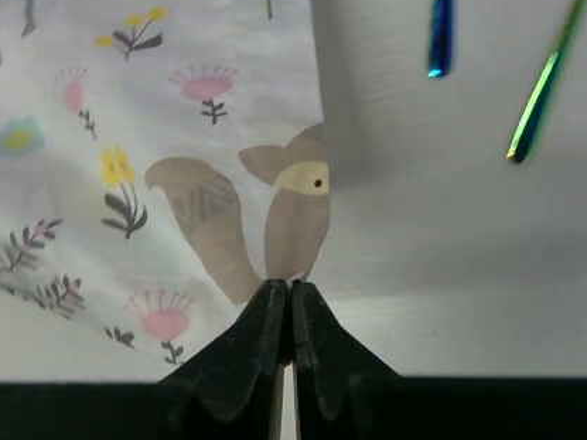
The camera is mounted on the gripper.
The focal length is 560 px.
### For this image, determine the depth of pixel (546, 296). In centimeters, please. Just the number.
25.7

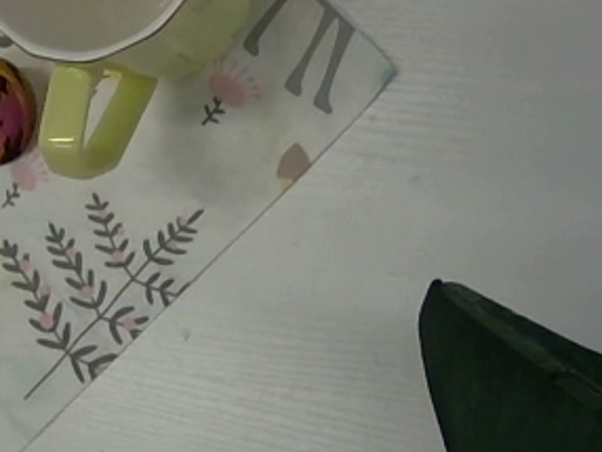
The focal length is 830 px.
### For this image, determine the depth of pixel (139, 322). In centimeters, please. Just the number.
35.8

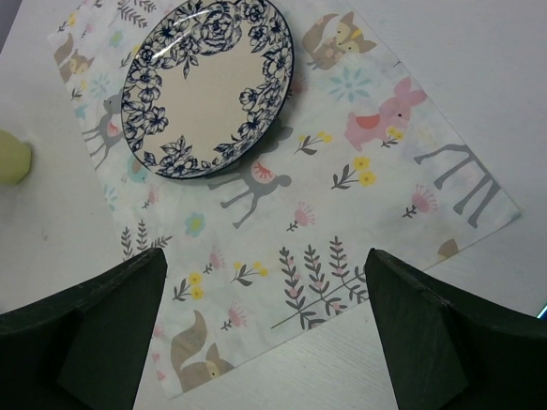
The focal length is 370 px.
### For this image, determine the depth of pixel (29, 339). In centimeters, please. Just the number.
6.5

